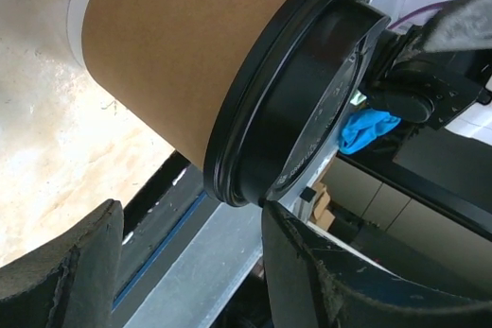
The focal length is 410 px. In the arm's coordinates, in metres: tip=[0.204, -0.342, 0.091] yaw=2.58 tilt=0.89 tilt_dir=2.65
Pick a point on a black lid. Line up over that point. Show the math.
Black lid: pixel (302, 70)
Where the gripper would land: (50, 117)
Offset right in the image ≈ 0.023 m
Offset up in the image ≈ 0.058 m
Image right, in the arm's axes = (cos(yaw), sin(yaw)) = (cos(2.58), sin(2.58)) = (-0.846, 0.533)
Image up, in the arm's axes = (-sin(yaw), cos(yaw)) = (-0.533, -0.846)
Move = offset right · image right + offset up · image up = 0.023 · (-0.846, 0.533) + 0.058 · (-0.533, -0.846) = (-0.050, -0.037) m
Goal = tip + move = (0.204, -0.342) + (-0.050, -0.037) = (0.154, -0.379) m
Length of the move = √((-0.050)² + (-0.037)²) = 0.062 m
Lined up already (within 0.02 m)? 0.062 ≥ 0.02, so no
